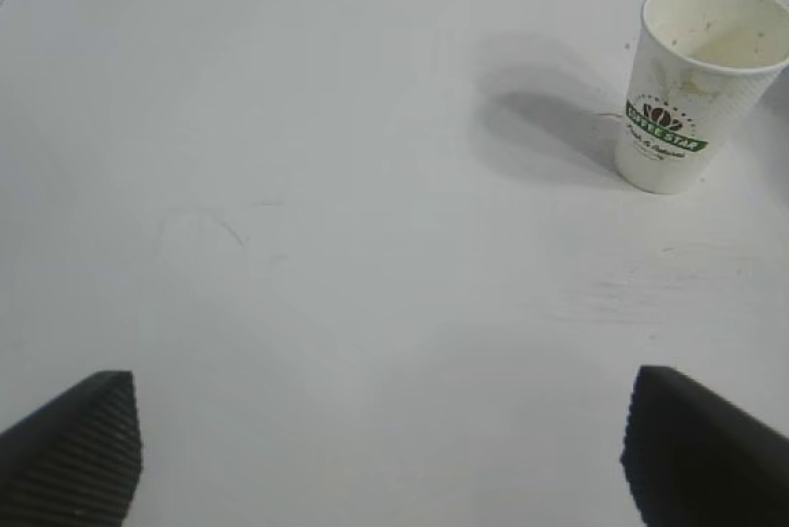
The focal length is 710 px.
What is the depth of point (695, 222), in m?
0.469
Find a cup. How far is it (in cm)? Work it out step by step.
Pixel: (717, 37)
Edge pixels: (640, 38), (739, 120)
Span in the image = √((739 - 640)² + (120 - 38)²) = 129 px
Real span ≈ 7.7 cm
Distance = focal length · real span / span in the image = 710 · 7.7 / 129 = 42.4 cm
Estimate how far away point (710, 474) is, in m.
0.098
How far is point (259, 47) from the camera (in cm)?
57.0
